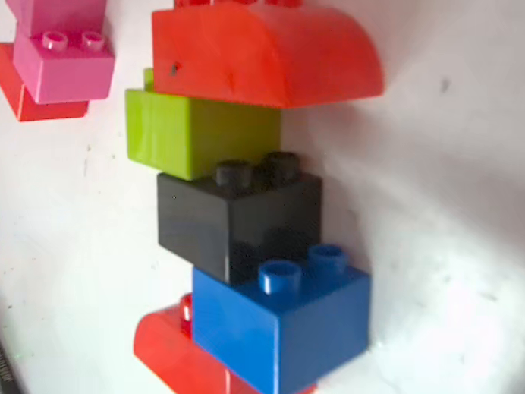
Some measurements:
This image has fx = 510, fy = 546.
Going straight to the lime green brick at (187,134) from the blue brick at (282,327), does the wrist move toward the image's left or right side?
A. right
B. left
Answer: B
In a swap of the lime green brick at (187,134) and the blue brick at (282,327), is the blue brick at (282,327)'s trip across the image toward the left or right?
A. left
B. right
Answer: A
